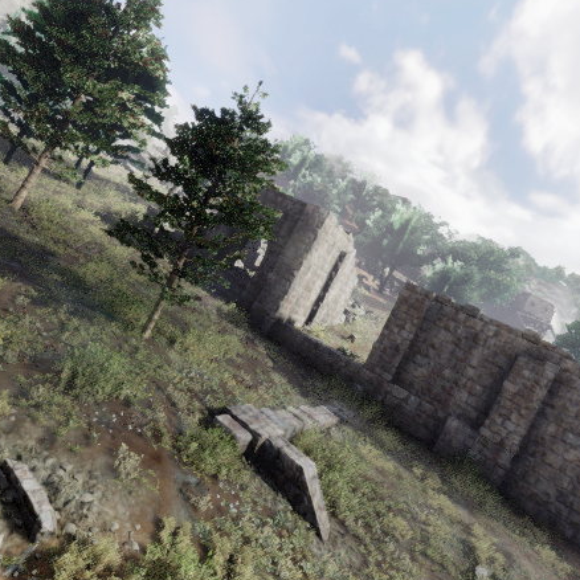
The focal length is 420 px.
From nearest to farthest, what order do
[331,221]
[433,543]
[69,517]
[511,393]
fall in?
1. [69,517]
2. [433,543]
3. [511,393]
4. [331,221]

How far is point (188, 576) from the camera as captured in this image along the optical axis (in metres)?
5.96

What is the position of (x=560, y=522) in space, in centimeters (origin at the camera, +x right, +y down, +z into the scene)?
(934, 802, 1591)

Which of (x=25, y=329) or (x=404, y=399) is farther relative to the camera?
(x=404, y=399)

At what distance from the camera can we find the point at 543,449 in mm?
16482

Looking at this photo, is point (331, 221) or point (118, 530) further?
point (331, 221)

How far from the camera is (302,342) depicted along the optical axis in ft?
67.3

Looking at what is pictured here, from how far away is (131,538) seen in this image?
6.25 metres

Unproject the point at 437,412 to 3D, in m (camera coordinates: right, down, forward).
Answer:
(5.97, 4.96, 18.12)

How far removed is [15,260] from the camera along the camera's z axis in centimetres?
1241

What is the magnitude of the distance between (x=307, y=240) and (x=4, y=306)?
1381 cm

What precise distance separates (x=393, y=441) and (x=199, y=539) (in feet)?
35.6

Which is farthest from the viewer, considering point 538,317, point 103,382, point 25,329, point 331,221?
point 538,317

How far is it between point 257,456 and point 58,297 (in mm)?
7132

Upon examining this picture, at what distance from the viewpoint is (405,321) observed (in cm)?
1905

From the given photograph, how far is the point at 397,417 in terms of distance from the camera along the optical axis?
733 inches

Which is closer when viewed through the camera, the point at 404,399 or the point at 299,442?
the point at 299,442

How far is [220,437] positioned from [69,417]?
11.6 feet

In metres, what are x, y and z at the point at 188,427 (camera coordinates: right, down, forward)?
(-2.32, 3.08, 9.63)

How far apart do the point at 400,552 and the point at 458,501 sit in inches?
197

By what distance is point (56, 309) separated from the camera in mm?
11210

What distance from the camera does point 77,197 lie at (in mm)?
24753

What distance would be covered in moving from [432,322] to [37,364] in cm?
1534
